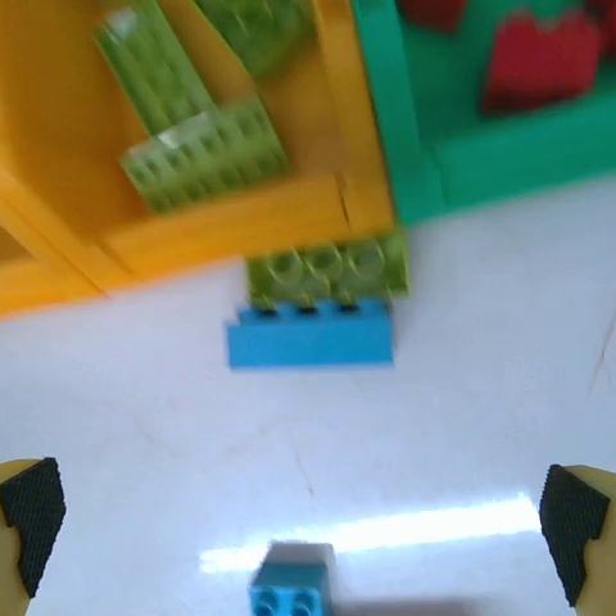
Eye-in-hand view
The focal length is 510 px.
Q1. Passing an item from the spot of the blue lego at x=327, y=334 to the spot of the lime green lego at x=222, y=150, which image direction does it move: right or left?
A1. Left

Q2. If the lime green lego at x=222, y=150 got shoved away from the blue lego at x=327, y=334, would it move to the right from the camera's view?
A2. No

